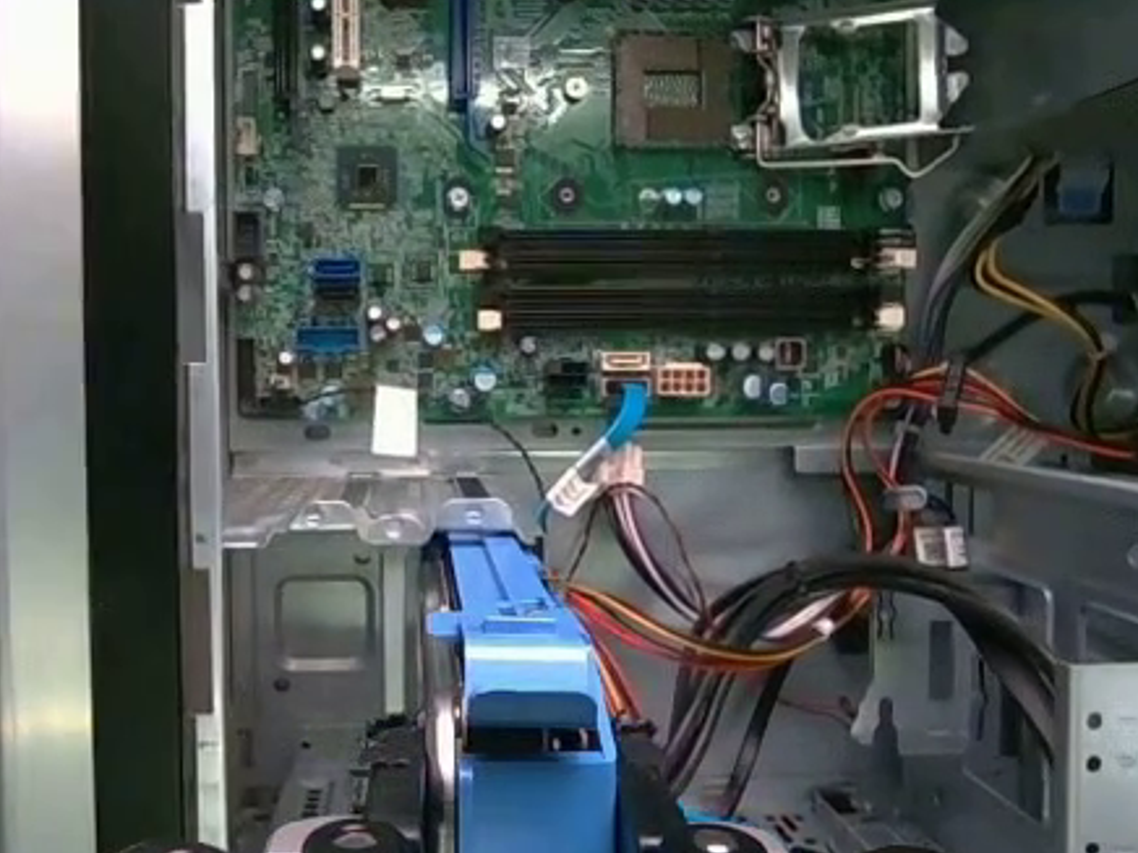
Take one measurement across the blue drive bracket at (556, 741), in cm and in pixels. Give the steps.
True size ~ 2.1 cm
Edge pixels: (459, 751), (612, 736)
Size in pixels = sqrt((612 - 459)**2 + (751 - 736)**2) = 154 px
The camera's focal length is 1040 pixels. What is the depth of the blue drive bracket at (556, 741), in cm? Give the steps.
Depth = focal length * true size / size in pixels = 1040 * 2.1 / 154 = 14.2 cm
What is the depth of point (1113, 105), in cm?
29.3
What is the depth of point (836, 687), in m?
0.391
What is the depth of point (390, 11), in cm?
36.5
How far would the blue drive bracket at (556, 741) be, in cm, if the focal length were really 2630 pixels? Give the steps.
Depth = focal length * true size / size in pixels = 2630 * 2.1 / 154 = 35.9 cm
